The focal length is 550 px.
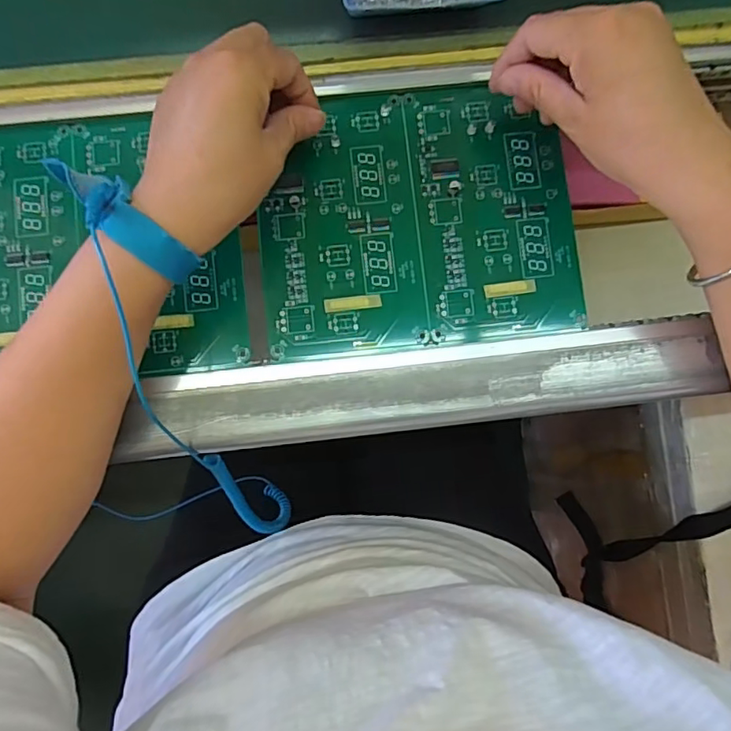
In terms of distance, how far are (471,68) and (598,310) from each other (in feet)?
0.753

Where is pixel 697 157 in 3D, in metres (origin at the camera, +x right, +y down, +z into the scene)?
(0.169, -0.106, 0.279)

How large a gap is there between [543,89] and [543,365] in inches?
6.29

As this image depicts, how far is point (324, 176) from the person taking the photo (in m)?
0.362

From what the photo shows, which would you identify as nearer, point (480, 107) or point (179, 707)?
point (179, 707)

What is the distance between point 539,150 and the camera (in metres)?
0.370

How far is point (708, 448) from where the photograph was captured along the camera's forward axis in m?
0.552

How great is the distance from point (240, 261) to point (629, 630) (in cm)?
30.8

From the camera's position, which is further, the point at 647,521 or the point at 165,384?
the point at 647,521

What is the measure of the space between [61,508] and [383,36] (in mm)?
348

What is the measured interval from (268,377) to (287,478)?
26.3cm

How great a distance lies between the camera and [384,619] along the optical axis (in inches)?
12.06

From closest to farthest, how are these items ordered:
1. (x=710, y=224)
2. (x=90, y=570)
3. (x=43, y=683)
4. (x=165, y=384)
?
(x=43, y=683)
(x=710, y=224)
(x=165, y=384)
(x=90, y=570)

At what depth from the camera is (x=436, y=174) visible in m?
0.365

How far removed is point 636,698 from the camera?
26.5 centimetres

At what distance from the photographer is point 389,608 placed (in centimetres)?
31.6

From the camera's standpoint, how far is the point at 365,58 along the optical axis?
14.32 inches

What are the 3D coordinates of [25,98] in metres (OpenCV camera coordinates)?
(-0.219, -0.172, 0.353)

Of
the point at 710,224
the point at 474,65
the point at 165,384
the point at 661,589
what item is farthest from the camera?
the point at 661,589

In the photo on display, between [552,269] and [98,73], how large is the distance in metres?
0.321

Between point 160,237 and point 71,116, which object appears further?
point 71,116

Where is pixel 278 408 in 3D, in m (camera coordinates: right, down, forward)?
(-0.052, 0.026, 0.329)

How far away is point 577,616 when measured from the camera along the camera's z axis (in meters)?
0.307
